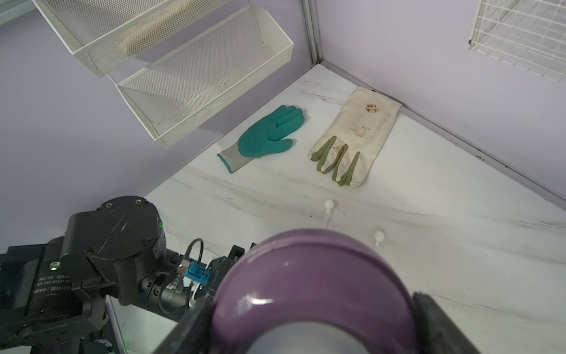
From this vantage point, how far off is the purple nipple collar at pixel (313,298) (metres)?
0.074 m
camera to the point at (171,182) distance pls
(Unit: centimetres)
69.9 cm
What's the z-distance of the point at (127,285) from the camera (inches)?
10.7 in
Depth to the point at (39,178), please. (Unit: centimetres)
58.1 cm
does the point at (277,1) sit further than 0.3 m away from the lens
Yes
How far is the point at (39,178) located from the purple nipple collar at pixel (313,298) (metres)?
0.695 m
